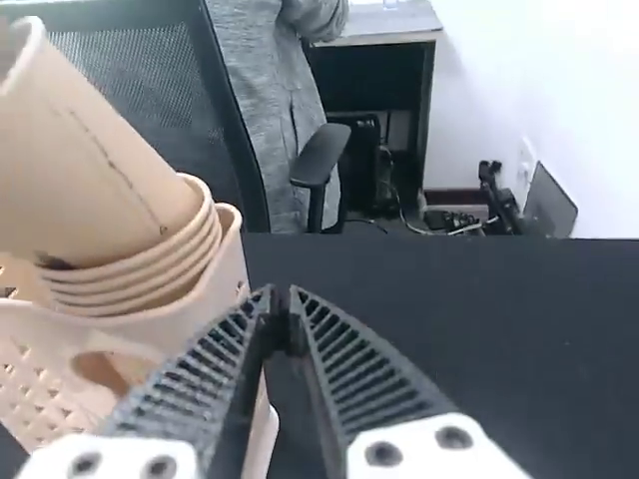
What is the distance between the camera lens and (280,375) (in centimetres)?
32.3

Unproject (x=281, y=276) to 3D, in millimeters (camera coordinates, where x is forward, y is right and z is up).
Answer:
(417, -30, -39)

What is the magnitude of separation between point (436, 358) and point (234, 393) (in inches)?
10.41

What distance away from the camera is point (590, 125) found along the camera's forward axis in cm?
89.1

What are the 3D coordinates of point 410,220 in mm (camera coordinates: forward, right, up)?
(1458, 312, 46)

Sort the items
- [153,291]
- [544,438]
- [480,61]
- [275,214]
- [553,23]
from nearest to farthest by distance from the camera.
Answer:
[153,291] < [544,438] < [275,214] < [553,23] < [480,61]

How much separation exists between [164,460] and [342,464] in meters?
0.03

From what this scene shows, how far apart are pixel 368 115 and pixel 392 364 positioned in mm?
1421

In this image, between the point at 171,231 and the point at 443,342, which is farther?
the point at 443,342

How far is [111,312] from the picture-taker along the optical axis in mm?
167

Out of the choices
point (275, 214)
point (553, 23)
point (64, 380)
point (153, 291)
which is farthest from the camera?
point (553, 23)

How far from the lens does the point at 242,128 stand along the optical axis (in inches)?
23.89

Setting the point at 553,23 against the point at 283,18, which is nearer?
the point at 283,18

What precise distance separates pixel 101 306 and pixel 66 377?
0.06 metres

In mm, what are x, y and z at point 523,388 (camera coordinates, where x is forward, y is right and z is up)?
(302, 139, -103)

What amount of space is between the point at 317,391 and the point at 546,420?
249mm

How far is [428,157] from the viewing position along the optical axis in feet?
4.81

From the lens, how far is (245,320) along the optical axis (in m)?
0.12

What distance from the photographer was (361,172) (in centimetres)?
150.7

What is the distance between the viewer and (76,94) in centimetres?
13.8

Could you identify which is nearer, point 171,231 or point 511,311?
point 171,231

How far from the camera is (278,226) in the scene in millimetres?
785

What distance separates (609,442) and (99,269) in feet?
0.96
